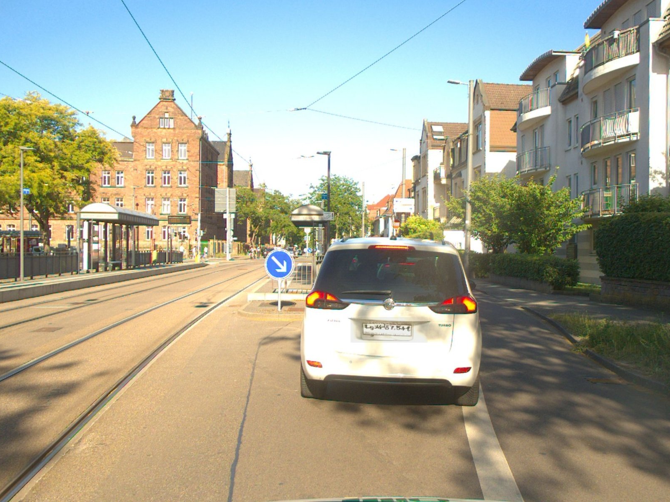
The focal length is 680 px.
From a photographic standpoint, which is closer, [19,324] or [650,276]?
[19,324]

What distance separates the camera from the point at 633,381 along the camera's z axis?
8.36 metres

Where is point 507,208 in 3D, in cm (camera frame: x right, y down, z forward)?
(771, -179, 2988)

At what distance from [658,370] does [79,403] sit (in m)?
6.74

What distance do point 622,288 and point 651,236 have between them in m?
2.27

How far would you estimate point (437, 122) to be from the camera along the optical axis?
69.2m

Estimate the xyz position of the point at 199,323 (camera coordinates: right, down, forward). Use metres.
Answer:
(-2.74, 1.41, 13.88)

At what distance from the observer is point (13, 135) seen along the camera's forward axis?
5410 cm

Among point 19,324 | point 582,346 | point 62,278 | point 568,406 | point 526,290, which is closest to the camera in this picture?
point 568,406

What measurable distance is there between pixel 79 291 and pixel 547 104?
26.9 meters

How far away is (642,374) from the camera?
837 centimetres

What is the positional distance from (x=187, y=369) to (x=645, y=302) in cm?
1251

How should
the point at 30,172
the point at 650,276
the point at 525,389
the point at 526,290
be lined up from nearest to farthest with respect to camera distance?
the point at 525,389 < the point at 650,276 < the point at 526,290 < the point at 30,172

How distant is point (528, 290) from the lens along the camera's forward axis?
2435 cm

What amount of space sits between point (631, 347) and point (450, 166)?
54799 millimetres

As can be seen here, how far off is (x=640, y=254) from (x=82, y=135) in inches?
1959

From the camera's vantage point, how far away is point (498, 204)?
2992 cm

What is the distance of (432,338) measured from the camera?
619 cm

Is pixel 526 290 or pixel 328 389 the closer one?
pixel 328 389

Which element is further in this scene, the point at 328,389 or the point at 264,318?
the point at 264,318

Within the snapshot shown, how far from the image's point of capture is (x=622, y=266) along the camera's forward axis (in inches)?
701

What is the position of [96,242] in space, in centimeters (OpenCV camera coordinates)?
(-1157, -37, 3323)

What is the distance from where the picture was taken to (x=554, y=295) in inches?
876
